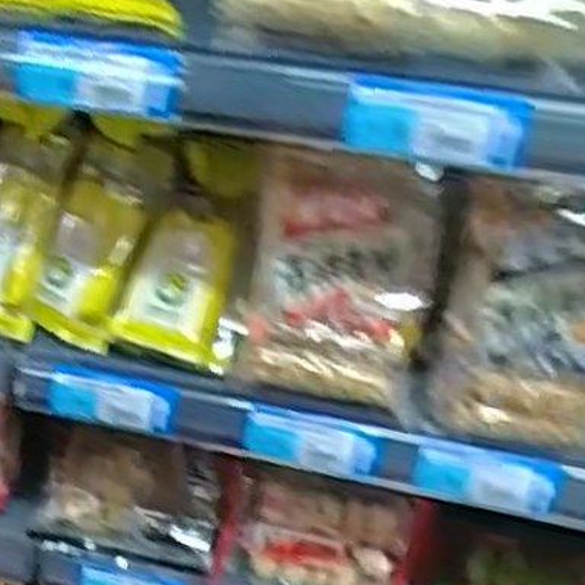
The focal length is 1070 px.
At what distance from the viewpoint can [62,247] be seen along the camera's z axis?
836 millimetres

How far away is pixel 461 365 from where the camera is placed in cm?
79.7

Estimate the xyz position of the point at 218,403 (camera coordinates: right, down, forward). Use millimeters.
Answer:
(-58, 87, 837)

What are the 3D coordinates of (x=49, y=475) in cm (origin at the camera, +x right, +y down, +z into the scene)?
(-23.9, 18.0, 102.8)

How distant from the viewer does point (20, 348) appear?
0.848 m

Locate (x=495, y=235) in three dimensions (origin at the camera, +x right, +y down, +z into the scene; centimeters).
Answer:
(12.9, -3.5, 72.9)

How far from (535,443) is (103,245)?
0.353 metres

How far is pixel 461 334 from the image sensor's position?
782 millimetres

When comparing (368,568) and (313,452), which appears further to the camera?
(368,568)

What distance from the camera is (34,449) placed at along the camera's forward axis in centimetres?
104.7

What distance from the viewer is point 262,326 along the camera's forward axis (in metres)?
0.808

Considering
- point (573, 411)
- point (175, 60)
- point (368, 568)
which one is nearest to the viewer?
point (175, 60)

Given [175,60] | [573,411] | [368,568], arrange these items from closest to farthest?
[175,60] < [573,411] < [368,568]

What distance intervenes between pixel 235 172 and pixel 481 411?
0.954 ft

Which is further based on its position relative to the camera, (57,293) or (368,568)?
(368,568)

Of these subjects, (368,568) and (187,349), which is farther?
(368,568)

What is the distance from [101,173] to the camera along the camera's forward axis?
868mm

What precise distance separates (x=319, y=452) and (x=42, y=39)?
0.367m

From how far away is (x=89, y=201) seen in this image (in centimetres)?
86.7

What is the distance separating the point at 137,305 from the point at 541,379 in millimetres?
303

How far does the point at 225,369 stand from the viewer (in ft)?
2.719

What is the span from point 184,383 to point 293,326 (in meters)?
0.105

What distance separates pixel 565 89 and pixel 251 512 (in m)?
0.496
